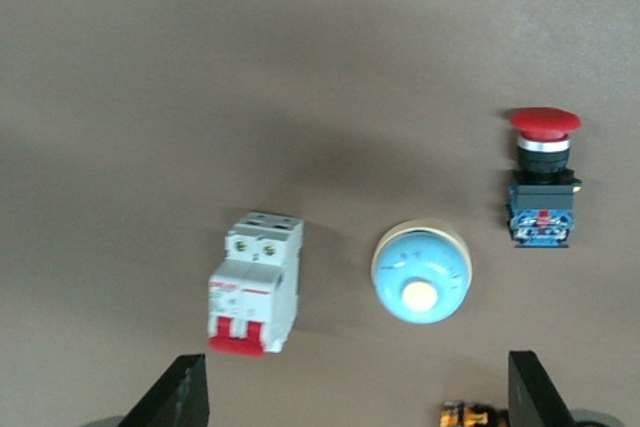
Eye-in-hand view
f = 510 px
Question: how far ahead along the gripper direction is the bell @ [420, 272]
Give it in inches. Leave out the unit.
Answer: 5.5

